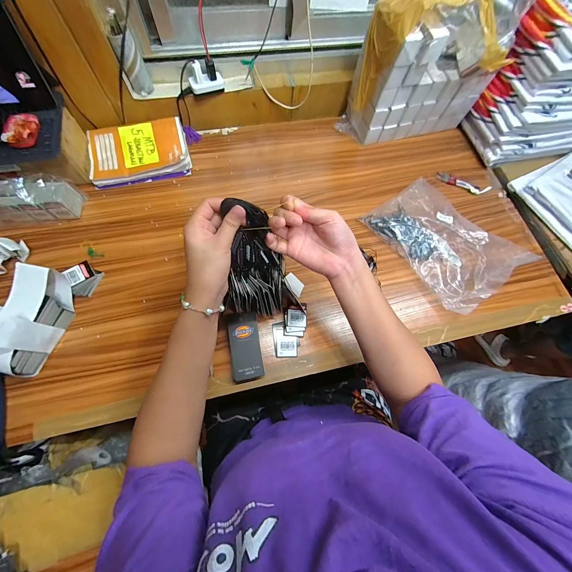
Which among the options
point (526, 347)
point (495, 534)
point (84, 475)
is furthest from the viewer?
point (526, 347)

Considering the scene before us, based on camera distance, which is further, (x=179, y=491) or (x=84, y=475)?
(x=84, y=475)

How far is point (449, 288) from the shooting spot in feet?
1.675

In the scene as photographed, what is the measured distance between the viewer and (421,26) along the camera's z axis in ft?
1.448

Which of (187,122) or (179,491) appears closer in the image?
(179,491)

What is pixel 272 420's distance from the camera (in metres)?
0.470

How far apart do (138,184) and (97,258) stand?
18.8 centimetres

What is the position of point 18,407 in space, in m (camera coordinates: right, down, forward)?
(-0.414, 0.188, 0.395)

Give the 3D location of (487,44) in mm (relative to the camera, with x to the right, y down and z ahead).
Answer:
(363, -436, 461)

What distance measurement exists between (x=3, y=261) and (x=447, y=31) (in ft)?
2.903

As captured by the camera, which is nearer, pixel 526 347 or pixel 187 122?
pixel 187 122

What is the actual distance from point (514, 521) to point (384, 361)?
176mm

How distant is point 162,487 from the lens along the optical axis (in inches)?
9.83

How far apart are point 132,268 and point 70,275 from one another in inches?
3.71

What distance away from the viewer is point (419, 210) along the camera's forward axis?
58.3cm

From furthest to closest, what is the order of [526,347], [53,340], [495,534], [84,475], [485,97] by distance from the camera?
[526,347] > [485,97] > [53,340] > [84,475] > [495,534]

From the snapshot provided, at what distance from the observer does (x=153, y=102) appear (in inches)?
22.68

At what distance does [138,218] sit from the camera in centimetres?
53.5

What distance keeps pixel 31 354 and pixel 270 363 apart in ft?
1.226

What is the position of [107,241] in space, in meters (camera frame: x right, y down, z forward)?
(-0.356, -0.090, 0.511)

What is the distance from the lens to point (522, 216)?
1.967 feet

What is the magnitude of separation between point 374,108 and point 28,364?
807 mm

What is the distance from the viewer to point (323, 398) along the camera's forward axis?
53.3cm
